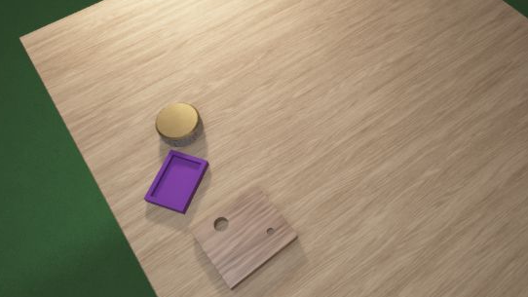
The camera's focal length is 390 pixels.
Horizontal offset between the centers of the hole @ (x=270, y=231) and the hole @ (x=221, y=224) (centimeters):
9
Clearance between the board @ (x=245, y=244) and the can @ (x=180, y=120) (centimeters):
15
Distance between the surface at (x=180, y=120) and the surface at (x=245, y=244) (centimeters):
27
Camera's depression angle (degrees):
61
